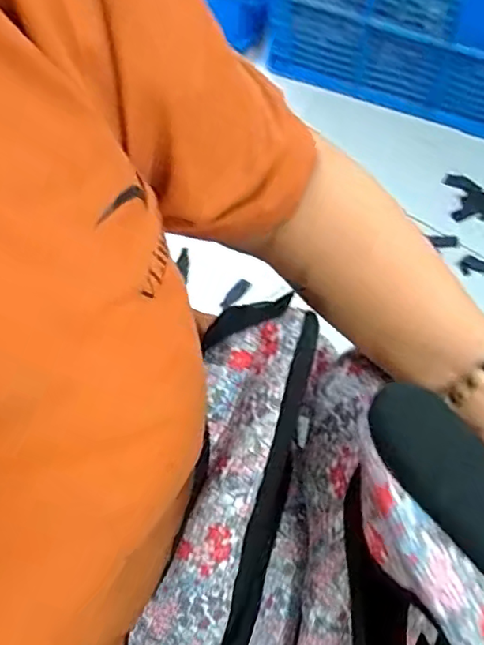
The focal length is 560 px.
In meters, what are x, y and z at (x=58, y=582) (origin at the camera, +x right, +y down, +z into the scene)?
(-0.076, 0.109, 0.215)

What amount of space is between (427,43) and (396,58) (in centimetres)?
6.1

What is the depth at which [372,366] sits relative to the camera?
1.137 feet

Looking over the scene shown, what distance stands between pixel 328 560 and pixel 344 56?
1.09 meters

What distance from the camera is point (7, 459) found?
0.20 m

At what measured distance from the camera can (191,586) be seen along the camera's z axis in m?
0.29

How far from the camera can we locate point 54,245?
0.686 ft

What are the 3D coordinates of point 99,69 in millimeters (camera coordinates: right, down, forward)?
(-47, -78, 218)

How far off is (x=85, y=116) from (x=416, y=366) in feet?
0.65

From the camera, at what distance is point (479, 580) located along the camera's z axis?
0.22m

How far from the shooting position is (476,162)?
3.754 feet

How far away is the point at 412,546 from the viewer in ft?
0.72

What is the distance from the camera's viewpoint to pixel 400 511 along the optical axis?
8.87 inches

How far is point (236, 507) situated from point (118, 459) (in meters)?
0.09

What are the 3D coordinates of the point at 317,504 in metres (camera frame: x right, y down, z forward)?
(0.046, 0.113, 0.319)

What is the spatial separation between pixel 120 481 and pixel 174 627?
4.65 inches

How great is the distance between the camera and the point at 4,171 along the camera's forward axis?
196 millimetres

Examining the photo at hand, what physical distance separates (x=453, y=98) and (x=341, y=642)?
1.10m

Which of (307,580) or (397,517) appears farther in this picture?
(307,580)
